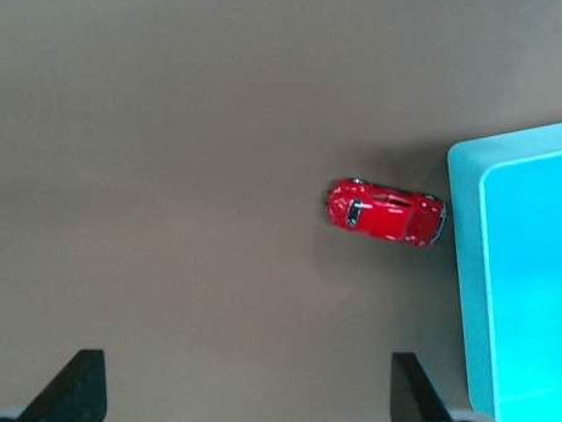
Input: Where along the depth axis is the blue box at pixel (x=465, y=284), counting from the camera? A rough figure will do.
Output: About 18 in.
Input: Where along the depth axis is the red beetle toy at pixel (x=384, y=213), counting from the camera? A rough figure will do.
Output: About 17 in.
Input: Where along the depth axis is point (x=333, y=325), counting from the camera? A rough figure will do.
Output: About 20 in.
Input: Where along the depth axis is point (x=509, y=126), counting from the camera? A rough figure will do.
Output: About 17 in.
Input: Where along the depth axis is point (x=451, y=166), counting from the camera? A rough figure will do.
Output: About 17 in.
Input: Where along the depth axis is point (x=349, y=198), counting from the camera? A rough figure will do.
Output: About 17 in.
